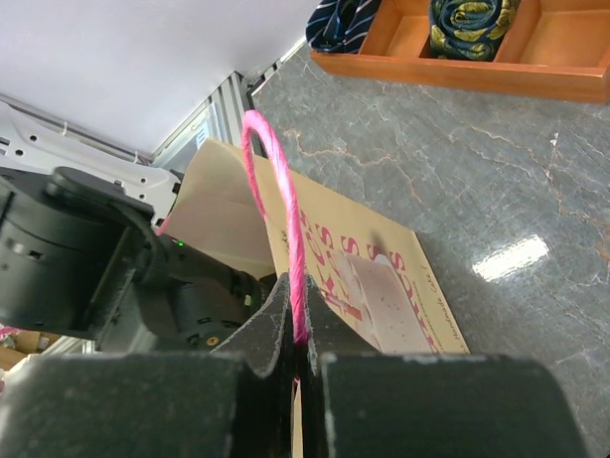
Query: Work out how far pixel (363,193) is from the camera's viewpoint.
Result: 47.9 centimeters
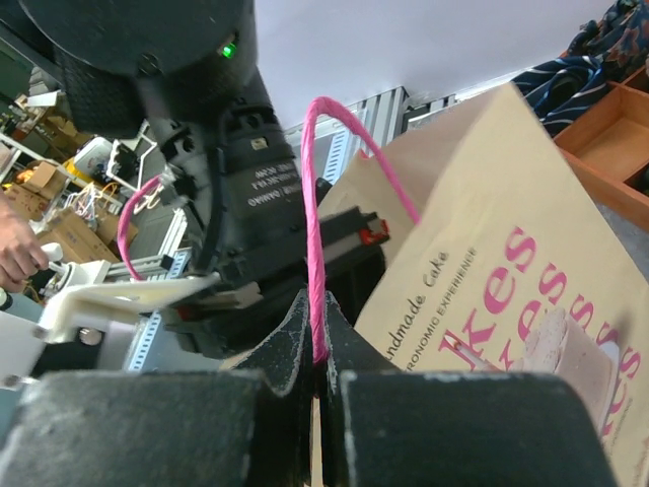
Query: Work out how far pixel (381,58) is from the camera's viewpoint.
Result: 64.8 centimeters
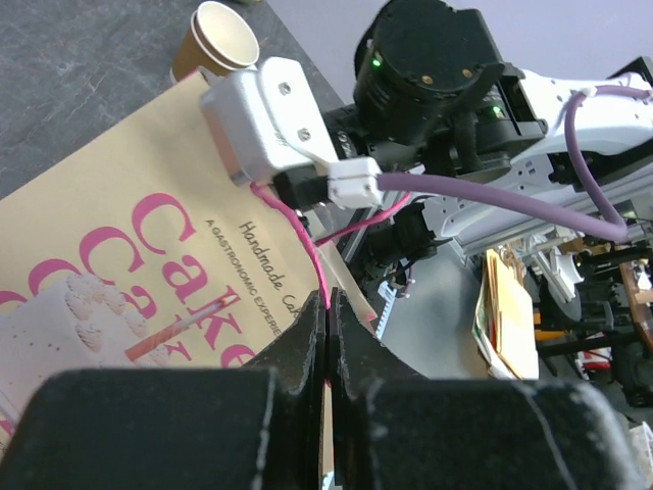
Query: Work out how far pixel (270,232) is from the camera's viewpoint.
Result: 20.6 centimeters
